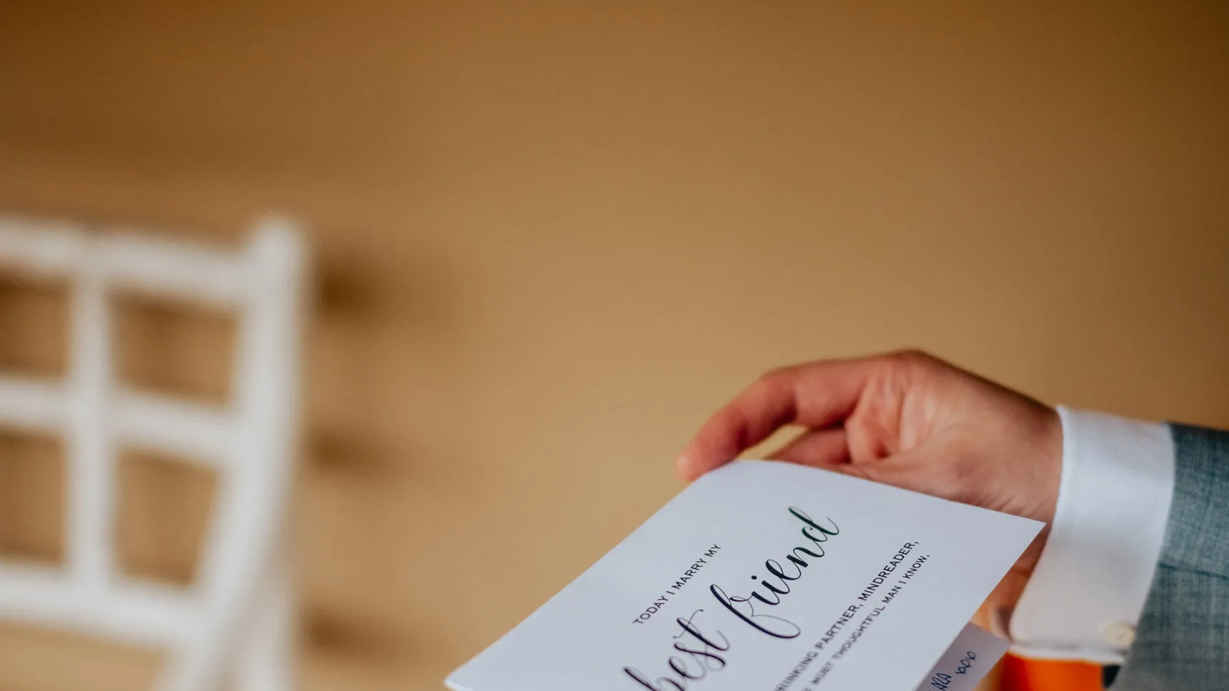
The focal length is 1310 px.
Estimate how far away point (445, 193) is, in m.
0.592
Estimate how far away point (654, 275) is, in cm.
59.2
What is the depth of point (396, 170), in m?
0.591
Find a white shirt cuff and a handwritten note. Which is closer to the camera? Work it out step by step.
White shirt cuff: pixel (1098, 539), depth ~ 40.5 cm
Handwritten note: pixel (761, 643), depth ~ 31.7 cm
Compare the depths: 31.7 < 40.5
Answer: handwritten note
